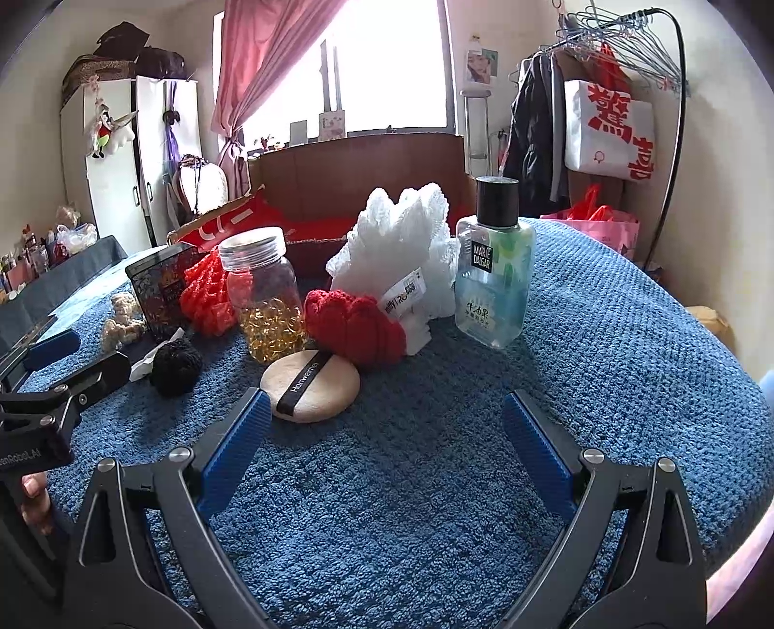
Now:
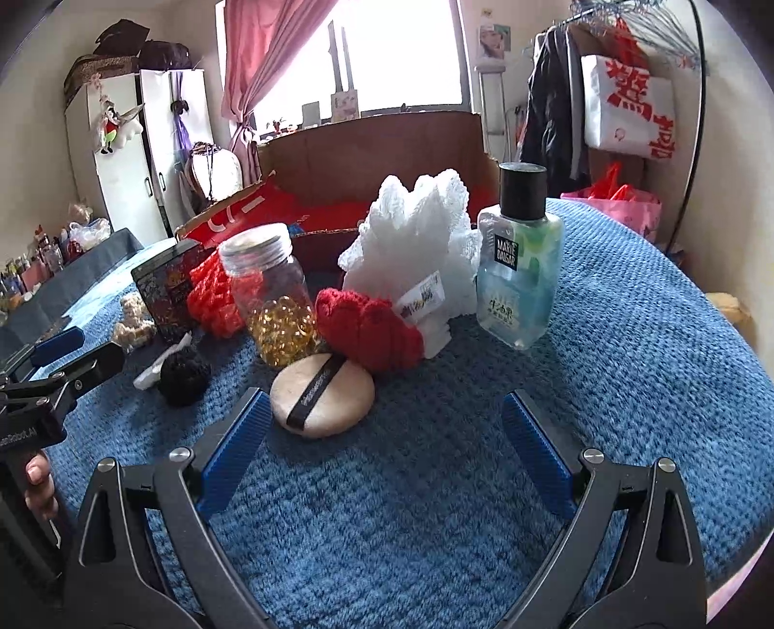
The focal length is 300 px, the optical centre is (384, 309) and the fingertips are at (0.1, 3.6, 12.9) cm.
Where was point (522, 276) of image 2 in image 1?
[498, 280]
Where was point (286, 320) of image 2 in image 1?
[276, 319]
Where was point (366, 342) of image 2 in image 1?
[353, 338]
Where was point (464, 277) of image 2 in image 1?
[443, 281]
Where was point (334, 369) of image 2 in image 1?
[321, 362]
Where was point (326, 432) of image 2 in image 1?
[315, 417]
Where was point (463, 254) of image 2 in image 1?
[442, 260]
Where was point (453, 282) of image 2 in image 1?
[433, 287]
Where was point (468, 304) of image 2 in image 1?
[447, 307]
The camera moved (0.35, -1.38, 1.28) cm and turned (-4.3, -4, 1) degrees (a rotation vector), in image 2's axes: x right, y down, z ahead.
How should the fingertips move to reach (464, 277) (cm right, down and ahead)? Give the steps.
Same point in image 1: (443, 281)
Lens distortion: small
Without the rotation = (443, 281) rotated by (4.3, 4, -1) degrees = (465, 256)
Disparity in y = 256 − 277 = -21 px
Pixels from centre = 256 − 309 = -53 px
Depth = (focal length × move down − pixels from centre × move ahead) ÷ disparity = (300 × (-1.38) − (-53) × 1.28) ÷ (-21) = (-414 − (-67.84)) ÷ (-21) = -346.16 ÷ (-21) = 16.5 cm
Right of the camera = (x − centre x) × depth ÷ focal length = (464 − 384) × 16.5 ÷ 300 = 4.4 cm
Down from the camera = (y − centre y) × depth ÷ focal length = (277 − 309) × 16.5 ÷ 300 = -1.8 cm
Offset = (right, down, depth) − fingertips = (4.4, -1.8, 16.5) − (0.1, 3.6, 12.9) = (4.3, -5.4, 3.6) cm
Would the fingertips close on that exact spot? no
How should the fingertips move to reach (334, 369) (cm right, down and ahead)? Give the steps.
Same point in image 1: (321, 362)
Lens distortion: small
Without the rotation = (321, 362) rotated by (4.3, 4, -1) degrees = (344, 339)
Disparity in y = 339 − 369 = -30 px
Pixels from centre = 339 − 309 = 30 px
Depth = (focal length × move down − pixels from centre × move ahead) ÷ disparity = (300 × (-1.38) − 30 × 1.28) ÷ (-30) = (-414 − 38.4) ÷ (-30) = -452.4 ÷ (-30) = 15.1 cm
Right of the camera = (x − centre x) × depth ÷ focal length = (334 − 384) × 15.1 ÷ 300 = -2.5 cm
Down from the camera = (y − centre y) × depth ÷ focal length = (369 − 309) × 15.1 ÷ 300 = 3.0 cm
Offset = (right, down, depth) − fingertips = (-2.5, 3.0, 15.1) − (0.1, 3.6, 12.9) = (-2.6, -0.6, 2.2) cm
Would the fingertips close on that exact spot? no
